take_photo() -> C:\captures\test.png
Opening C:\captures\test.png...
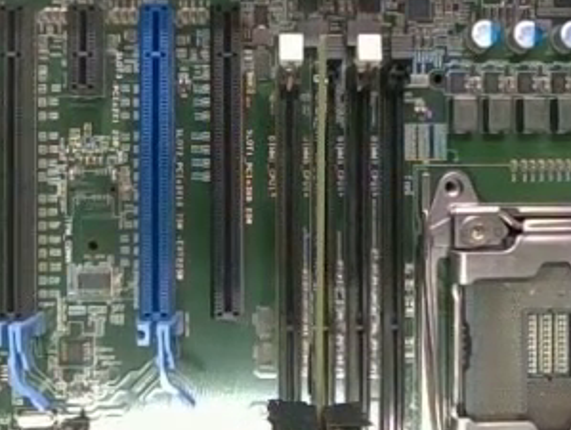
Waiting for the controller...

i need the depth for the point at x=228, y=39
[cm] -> About 21.8 centimetres
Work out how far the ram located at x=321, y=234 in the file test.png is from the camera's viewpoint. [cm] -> About 22.3 centimetres
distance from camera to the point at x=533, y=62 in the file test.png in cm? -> About 22.5 centimetres
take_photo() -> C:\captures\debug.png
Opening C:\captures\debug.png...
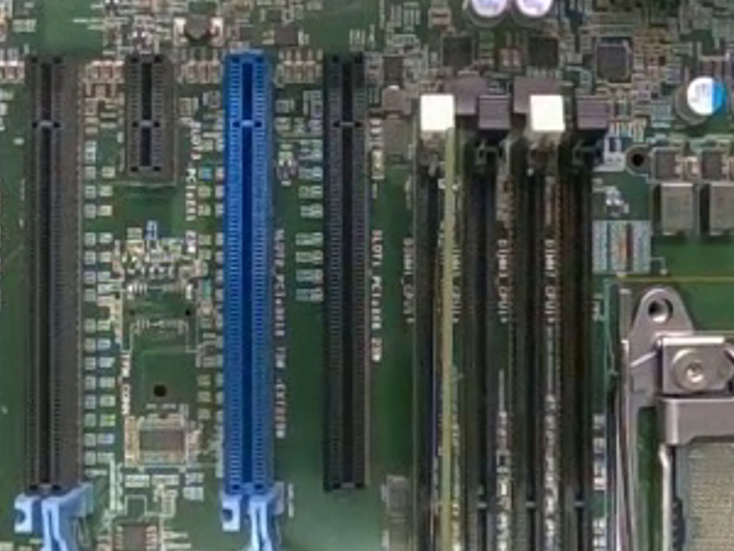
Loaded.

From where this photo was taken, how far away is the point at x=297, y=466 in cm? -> About 20.8 centimetres
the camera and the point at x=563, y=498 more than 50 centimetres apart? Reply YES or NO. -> NO
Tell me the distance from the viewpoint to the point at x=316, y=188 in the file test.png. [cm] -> About 22.5 centimetres
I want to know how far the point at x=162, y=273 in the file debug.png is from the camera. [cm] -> About 20.9 centimetres
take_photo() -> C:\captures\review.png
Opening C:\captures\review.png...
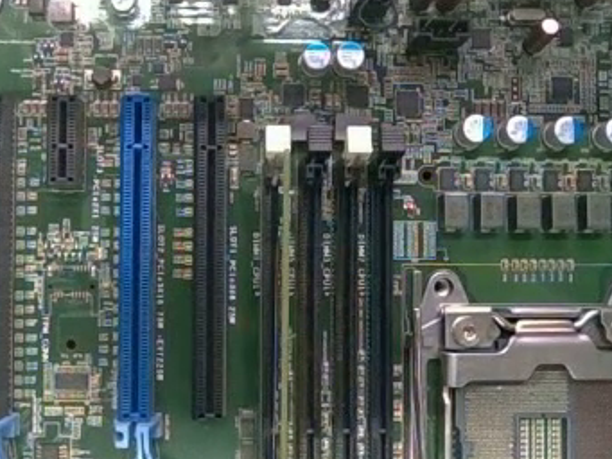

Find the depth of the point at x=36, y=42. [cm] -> About 20.3 centimetres
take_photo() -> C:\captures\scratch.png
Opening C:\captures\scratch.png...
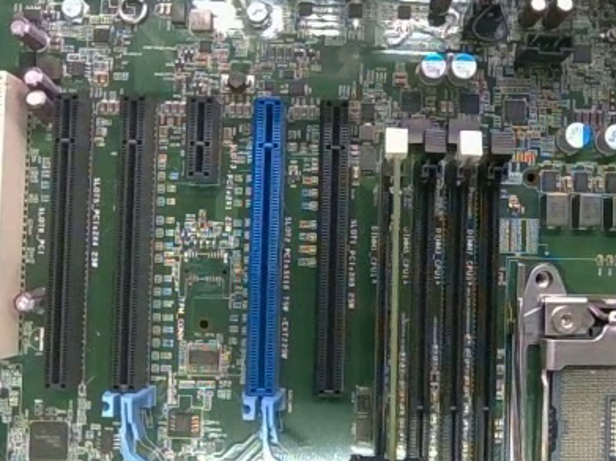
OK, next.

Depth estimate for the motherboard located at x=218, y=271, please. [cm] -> About 20.0 centimetres
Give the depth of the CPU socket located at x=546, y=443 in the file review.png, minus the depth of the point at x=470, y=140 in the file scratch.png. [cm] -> 2.9 centimetres
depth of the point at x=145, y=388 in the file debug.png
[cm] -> About 20.8 centimetres
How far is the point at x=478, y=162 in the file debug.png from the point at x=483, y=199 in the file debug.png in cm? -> About 0.8 centimetres
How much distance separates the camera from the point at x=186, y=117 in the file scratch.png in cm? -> About 20.2 centimetres
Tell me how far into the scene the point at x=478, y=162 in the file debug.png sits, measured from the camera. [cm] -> About 20.3 centimetres
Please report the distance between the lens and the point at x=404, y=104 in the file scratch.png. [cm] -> About 20.0 centimetres
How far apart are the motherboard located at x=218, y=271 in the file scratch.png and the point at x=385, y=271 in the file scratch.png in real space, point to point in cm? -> About 5.3 centimetres
